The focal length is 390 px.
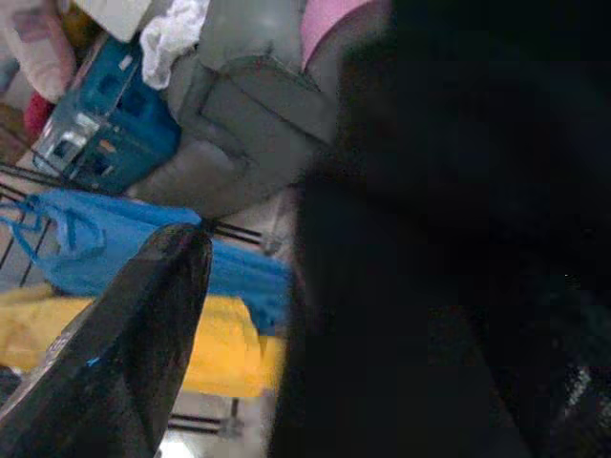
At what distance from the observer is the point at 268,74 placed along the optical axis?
818mm

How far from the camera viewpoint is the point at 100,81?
932mm

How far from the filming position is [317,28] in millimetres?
725

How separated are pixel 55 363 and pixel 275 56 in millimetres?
795

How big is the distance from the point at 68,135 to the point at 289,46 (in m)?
0.67

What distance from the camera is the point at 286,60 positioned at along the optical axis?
0.77 meters

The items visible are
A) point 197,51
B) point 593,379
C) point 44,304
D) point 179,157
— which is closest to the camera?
point 593,379

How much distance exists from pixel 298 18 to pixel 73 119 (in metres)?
0.62

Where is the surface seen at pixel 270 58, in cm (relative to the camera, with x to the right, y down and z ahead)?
(-7.5, -33.7, 76.8)

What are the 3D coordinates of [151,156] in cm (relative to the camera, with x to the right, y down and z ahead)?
(-43.9, -19.8, 108.1)

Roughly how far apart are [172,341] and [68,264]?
0.56 meters

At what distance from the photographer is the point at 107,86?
940mm

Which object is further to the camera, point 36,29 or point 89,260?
point 36,29

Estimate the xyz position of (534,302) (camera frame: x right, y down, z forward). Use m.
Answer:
(0.042, 0.014, 0.071)

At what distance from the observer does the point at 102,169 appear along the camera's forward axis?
45.46 inches

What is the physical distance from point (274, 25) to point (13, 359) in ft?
2.27

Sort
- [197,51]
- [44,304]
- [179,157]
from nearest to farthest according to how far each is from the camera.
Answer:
1. [44,304]
2. [197,51]
3. [179,157]

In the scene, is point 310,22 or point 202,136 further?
point 202,136

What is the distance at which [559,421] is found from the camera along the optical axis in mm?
60

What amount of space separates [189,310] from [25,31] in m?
1.27

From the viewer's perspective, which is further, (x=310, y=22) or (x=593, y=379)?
(x=310, y=22)

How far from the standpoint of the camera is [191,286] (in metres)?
0.08

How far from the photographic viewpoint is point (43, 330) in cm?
47.0
